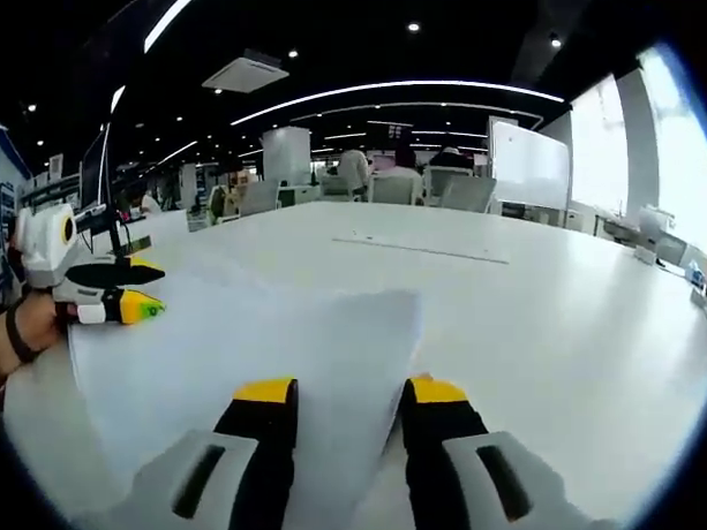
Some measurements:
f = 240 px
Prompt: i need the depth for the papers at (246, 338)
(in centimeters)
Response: 16 centimeters.

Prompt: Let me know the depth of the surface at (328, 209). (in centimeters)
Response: Depth: 83 centimeters.

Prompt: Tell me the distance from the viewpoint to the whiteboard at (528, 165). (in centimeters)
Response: The whiteboard at (528, 165) sits about 138 centimeters away.

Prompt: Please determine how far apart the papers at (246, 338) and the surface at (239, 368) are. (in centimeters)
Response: Around 3 centimeters.

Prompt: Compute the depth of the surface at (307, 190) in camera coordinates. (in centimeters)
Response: Somewhere near 343 centimeters.

